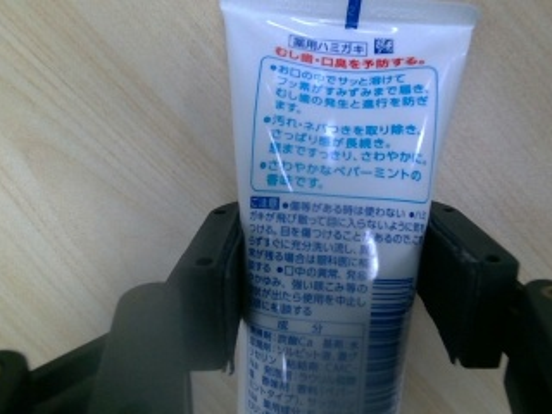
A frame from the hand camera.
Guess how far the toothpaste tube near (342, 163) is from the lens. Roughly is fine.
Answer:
It's 8 cm away.
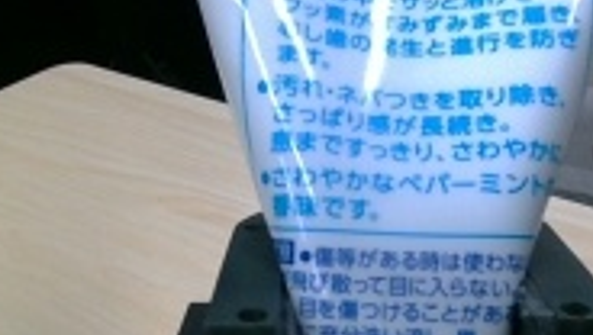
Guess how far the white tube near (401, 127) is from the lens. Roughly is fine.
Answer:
It's 8 cm away.
